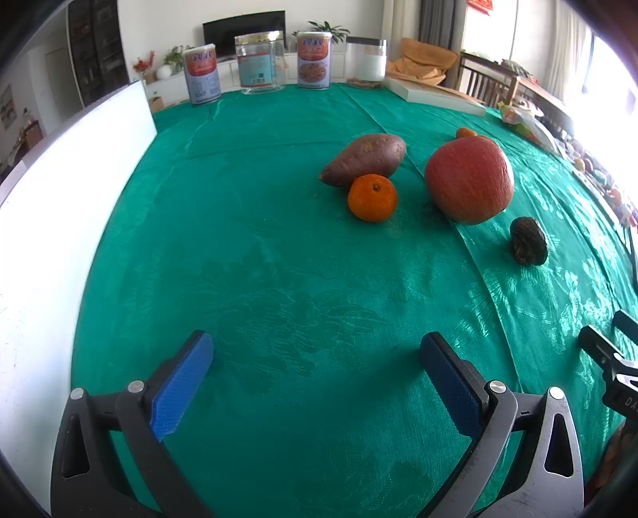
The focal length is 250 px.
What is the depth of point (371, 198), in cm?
14.7
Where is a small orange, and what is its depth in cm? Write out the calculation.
Position in the image: (373, 195)
Opposite edges: (349, 190), (396, 206)
Size in the image = √((396 − 349)² + (206 − 190)²) = 50 px
Actual size ≈ 3.1 cm
Depth = focal length × actual size ÷ size in the image = 250 × 3.1 ÷ 50 = 15.5 cm
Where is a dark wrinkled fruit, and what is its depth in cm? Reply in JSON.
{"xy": [519, 231], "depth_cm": 13.6}
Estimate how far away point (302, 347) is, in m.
0.11
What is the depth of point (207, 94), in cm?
34.4
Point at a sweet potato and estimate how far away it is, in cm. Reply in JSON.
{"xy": [377, 153], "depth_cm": 16.1}
